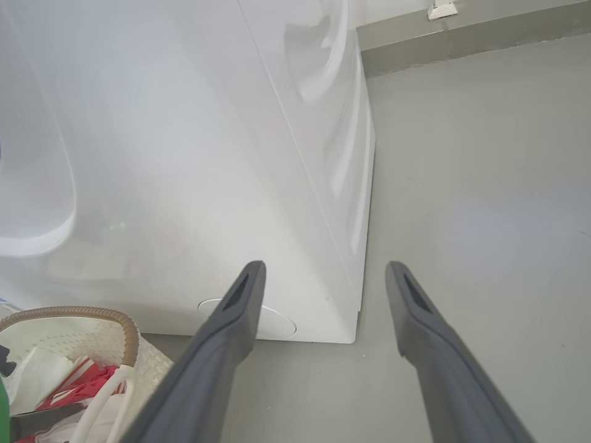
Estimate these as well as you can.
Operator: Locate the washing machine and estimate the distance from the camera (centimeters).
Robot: (x=168, y=154), 14.6 cm
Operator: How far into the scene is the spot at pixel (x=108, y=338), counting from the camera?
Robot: 35.7 cm or so.
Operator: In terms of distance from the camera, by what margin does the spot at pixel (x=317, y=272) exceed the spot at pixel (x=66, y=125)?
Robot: I'd say 7.1 cm.
